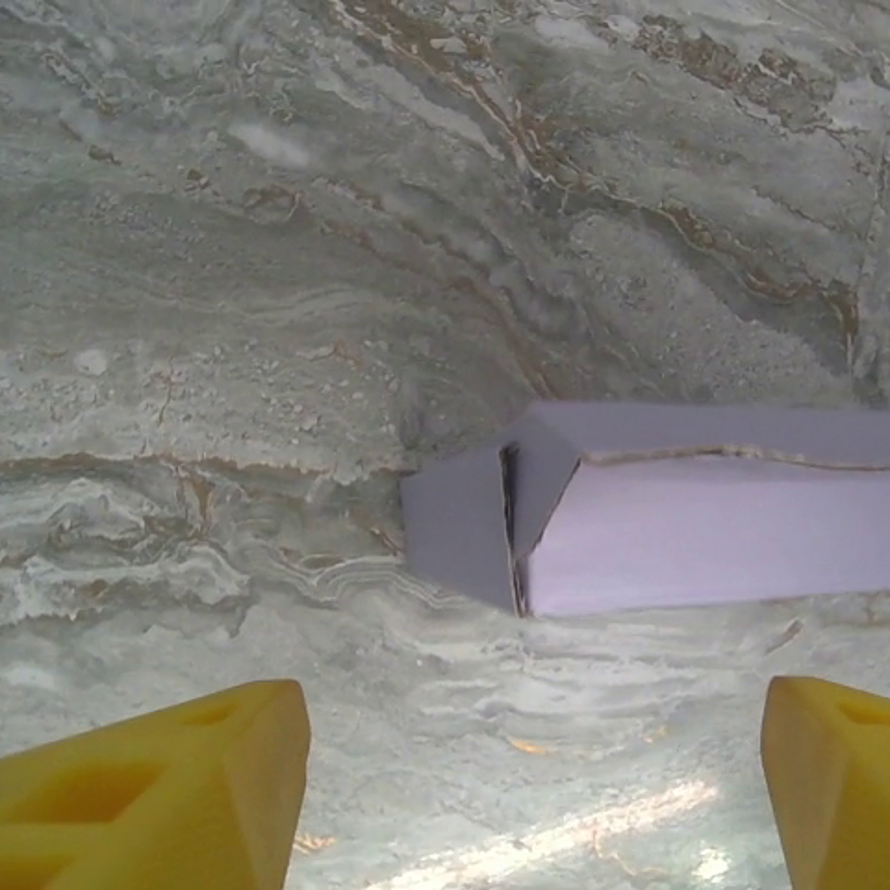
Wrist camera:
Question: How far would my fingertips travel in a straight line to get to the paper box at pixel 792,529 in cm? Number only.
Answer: 11

